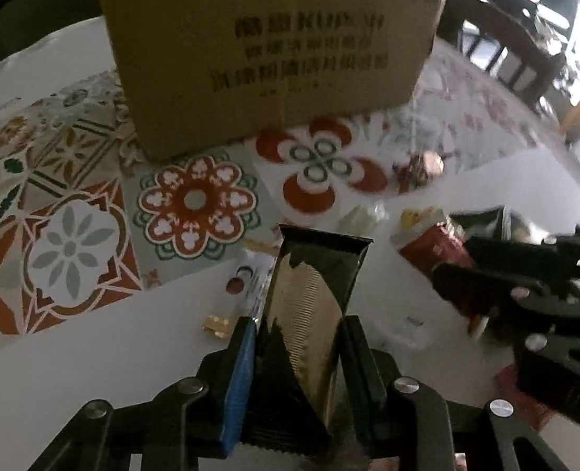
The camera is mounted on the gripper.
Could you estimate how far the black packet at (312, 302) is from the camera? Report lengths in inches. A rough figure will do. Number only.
5
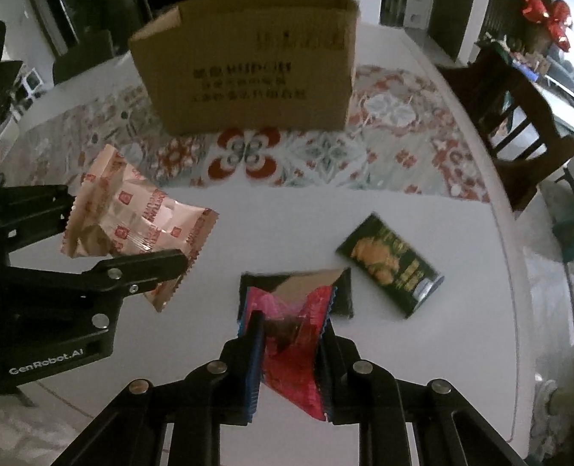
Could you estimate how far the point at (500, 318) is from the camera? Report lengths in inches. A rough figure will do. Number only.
7
